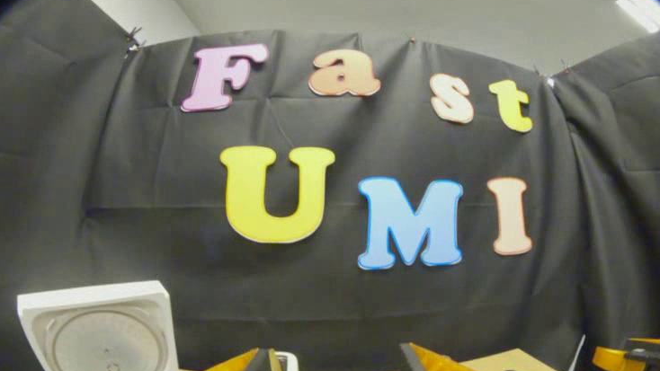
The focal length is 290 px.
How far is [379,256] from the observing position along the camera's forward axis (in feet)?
2.79

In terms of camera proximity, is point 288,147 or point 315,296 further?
point 288,147

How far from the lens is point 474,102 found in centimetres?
100.8

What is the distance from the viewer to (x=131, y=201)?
0.79 metres

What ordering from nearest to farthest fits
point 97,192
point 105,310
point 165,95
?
point 105,310
point 97,192
point 165,95

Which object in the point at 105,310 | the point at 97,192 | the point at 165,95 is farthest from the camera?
the point at 165,95

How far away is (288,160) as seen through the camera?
90.0 centimetres

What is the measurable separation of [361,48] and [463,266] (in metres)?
0.99

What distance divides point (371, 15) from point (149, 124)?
2.09 meters

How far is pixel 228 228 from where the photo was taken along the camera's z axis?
0.82 m

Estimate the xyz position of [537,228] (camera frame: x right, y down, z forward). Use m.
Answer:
(0.817, 0.157, 0.904)

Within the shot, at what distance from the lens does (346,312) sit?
2.649ft

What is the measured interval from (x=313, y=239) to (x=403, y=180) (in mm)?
359

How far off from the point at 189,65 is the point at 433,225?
3.676ft

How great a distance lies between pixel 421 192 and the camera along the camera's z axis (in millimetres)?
905

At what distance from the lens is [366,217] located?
875mm

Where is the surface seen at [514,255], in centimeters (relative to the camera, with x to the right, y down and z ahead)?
(68.8, 26.7, 87.4)

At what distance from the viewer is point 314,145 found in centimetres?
91.5

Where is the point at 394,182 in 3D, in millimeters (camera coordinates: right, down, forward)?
(204, -13, 898)

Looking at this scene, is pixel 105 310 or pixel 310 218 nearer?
pixel 105 310

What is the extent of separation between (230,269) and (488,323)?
0.93 metres

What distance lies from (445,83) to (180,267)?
1.22m

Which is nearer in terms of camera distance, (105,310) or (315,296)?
(105,310)
